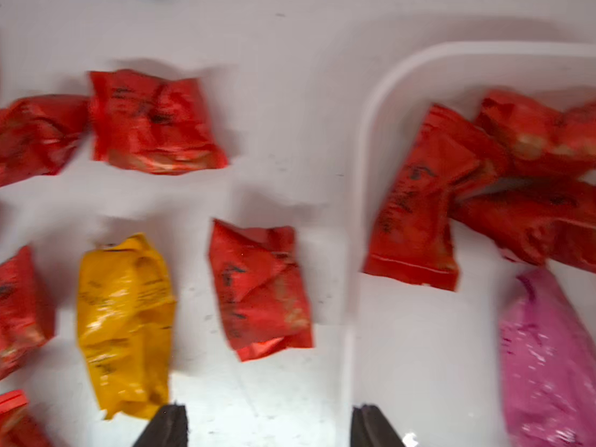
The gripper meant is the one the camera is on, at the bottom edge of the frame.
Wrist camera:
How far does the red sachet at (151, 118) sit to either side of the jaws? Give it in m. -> Looks like 0.082 m to the left.
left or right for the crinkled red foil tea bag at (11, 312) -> Should be left.
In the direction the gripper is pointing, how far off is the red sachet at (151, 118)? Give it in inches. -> About 6.6 in along the axis.
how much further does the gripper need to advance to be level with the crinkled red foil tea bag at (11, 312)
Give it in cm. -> I'd say 10.6 cm.
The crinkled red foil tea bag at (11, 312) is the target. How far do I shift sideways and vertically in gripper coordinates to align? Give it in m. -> You'd move 0.160 m to the left and 0.053 m down.
